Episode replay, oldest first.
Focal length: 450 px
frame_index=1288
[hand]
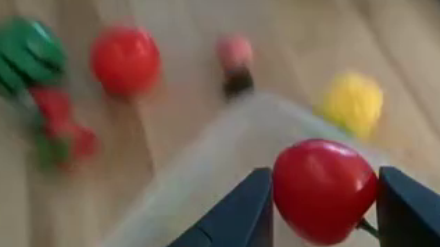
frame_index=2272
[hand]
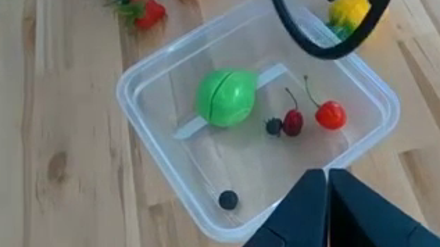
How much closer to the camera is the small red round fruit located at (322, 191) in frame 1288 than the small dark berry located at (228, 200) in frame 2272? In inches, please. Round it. 10 inches.
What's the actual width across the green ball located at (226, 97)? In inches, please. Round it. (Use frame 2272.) 2 inches.
